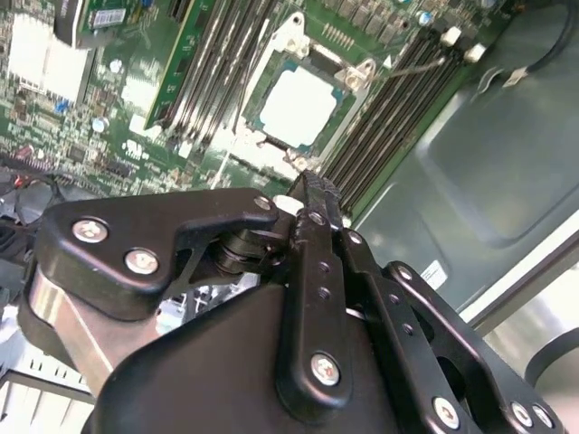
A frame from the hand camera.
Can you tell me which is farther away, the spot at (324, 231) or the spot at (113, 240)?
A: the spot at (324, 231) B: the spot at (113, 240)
A: the spot at (324, 231)

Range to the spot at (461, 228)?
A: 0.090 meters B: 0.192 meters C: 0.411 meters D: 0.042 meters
B: 0.192 meters

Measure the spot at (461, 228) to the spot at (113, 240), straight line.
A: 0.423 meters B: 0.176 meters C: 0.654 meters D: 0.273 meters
B: 0.176 meters

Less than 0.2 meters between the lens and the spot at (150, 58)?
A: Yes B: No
B: No

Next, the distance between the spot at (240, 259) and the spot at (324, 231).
0.028 meters

